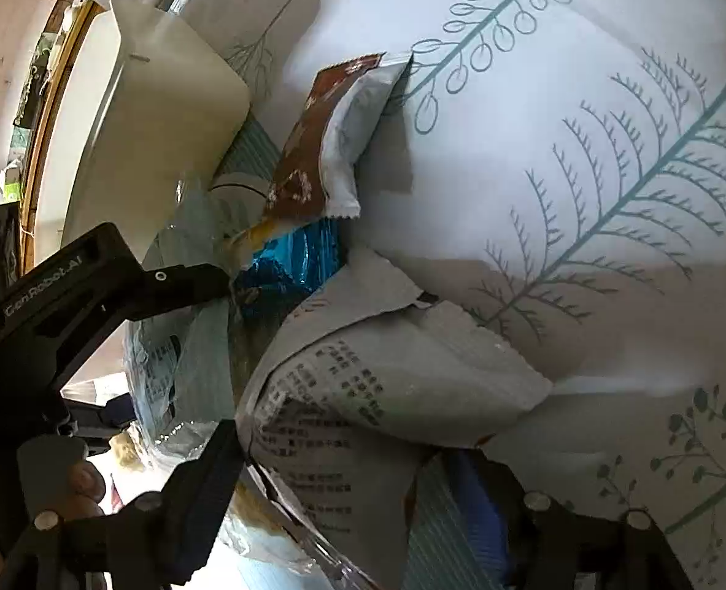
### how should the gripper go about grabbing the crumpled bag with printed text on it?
pinch a loose fold of it gently and lift slowly so it doesn't tear or spill anything that might be inside.

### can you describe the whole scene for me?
a black gripper is reaching over a table covered with a pale cloth printed with blue-green leaves and branches. there's a crumpled bag with printed text between its jaws, with a shiny blue wrapper and a brown and white packet just beyond it. some clear plastic and a cream-coloured container sit off to the left.

### I want to know how far the tablecloth at pixel column 617, row 90 is from the camera. [meters]
0.087 m.

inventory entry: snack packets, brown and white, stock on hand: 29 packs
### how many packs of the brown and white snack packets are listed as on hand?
the entry lists 29 packs on hand.

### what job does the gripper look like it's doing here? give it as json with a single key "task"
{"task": "picking up or tidying wrappers and packets on a table"}

